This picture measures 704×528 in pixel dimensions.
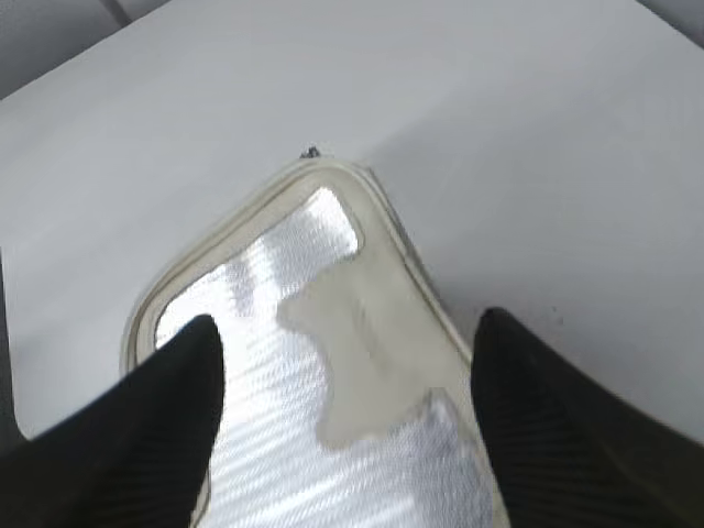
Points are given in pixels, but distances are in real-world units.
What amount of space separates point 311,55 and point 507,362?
0.427 m

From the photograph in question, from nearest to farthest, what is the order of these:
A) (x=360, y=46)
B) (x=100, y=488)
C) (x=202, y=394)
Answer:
(x=100, y=488), (x=202, y=394), (x=360, y=46)

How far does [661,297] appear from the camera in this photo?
11.90 inches

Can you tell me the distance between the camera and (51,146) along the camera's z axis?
51.9cm

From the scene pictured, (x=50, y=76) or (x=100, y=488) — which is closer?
(x=100, y=488)

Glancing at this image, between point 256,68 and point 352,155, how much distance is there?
0.145 meters

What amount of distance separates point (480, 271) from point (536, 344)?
9.81 inches

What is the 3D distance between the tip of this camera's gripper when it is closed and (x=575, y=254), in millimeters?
248

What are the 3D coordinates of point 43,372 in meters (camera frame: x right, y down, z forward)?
(-0.232, 0.096, 0.406)

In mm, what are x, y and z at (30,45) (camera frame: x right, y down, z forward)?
(-344, -211, 577)

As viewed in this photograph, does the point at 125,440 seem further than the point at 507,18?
No

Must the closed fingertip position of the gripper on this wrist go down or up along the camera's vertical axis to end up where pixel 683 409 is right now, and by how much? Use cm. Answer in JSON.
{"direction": "down", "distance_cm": 5.8}

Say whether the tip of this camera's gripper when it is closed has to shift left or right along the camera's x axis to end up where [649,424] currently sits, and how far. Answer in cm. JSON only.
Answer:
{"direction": "right", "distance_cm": 4.3}

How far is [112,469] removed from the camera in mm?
68

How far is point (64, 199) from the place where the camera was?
0.482 meters

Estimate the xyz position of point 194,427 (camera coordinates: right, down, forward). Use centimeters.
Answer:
(-3.0, 3.4, 10.1)

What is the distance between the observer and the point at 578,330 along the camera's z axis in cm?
30.8

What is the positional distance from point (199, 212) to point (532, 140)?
0.847 feet

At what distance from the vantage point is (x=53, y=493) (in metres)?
0.061

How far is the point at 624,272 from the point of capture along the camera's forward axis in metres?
0.315

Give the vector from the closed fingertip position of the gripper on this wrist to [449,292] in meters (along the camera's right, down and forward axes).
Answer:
(0.062, 0.005, 0.222)

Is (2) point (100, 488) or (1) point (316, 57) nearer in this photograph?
(2) point (100, 488)

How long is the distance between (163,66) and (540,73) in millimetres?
350

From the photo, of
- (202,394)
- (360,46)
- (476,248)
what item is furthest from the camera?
(360,46)

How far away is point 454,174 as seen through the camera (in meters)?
0.382

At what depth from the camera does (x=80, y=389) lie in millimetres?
389

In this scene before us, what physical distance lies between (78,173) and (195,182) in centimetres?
12.6
